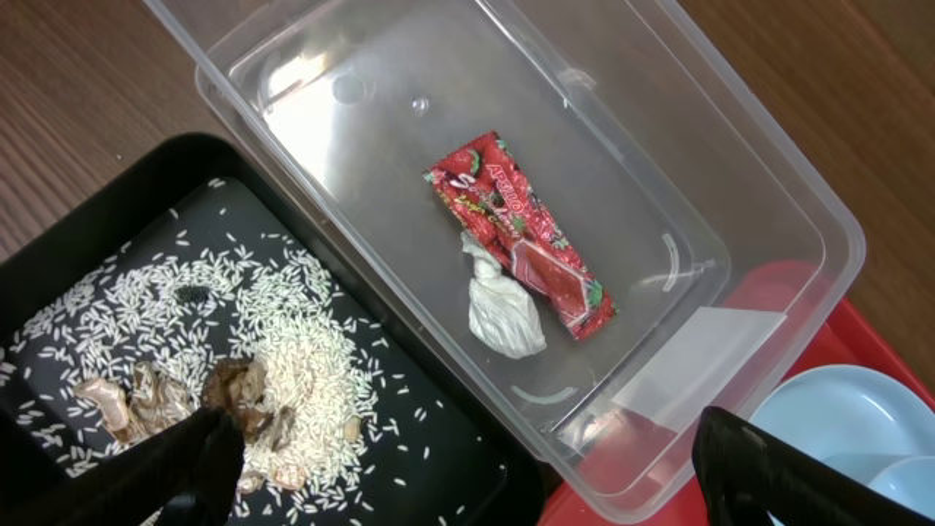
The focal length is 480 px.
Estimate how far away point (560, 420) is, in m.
0.286
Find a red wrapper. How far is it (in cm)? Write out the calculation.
Location: (478, 180)
Endpoints: (457, 151), (596, 328)
Size in pixels = sqrt((596 - 457)^2 + (328 - 151)^2) = 225 px
Real size ≈ 13.4 cm
Depth = focal length * real size / size in pixels = 480 * 13.4 / 225 = 28.6 cm
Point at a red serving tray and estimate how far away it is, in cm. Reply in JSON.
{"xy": [849, 342], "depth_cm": 32.8}
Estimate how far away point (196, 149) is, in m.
0.248
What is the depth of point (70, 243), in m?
0.234
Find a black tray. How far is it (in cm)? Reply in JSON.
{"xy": [478, 474], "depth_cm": 27.7}
